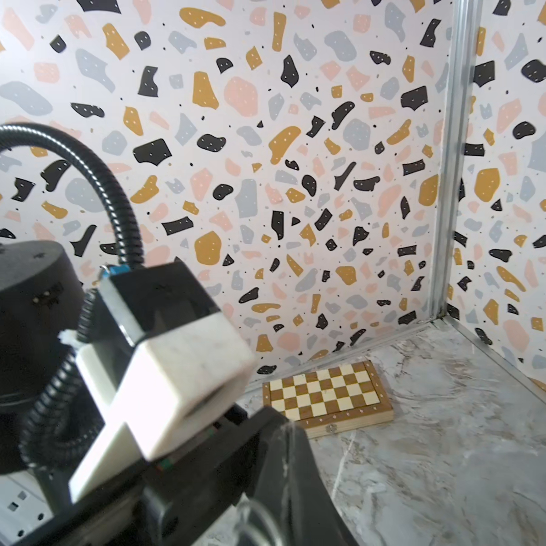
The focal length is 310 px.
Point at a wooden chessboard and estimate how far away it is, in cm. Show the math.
Location: (337, 399)
Endpoints: (320, 370), (333, 433)
Size in the image = sqrt((333 - 320)^2 + (433 - 370)^2) = 64 px
Actual size ≈ 12.0 cm
Depth = focal length * actual size / size in the image = 310 * 12.0 / 64 = 58.1 cm
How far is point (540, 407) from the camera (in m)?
0.552
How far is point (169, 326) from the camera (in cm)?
8.2
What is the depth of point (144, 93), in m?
0.487
